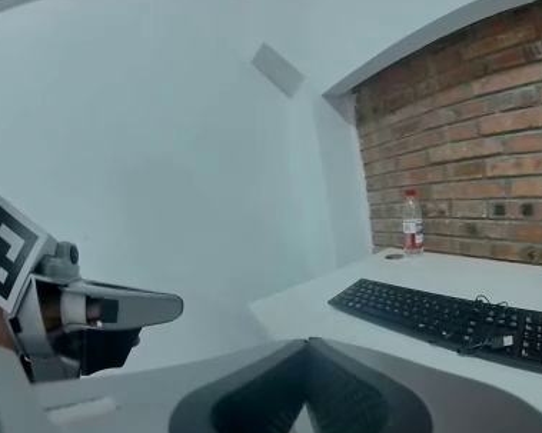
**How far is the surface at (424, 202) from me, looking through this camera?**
Maybe 619 mm.

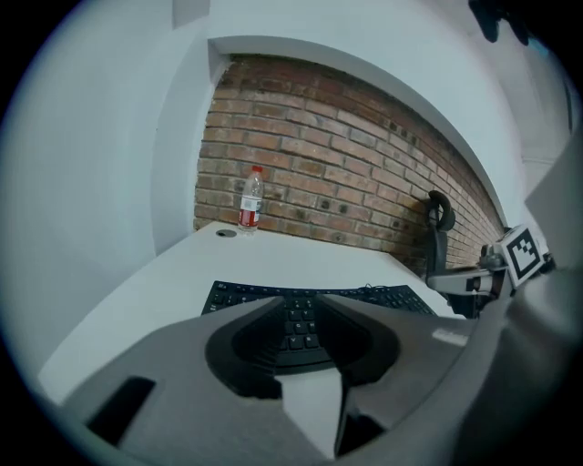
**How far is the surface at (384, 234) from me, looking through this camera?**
Maybe 569 mm.

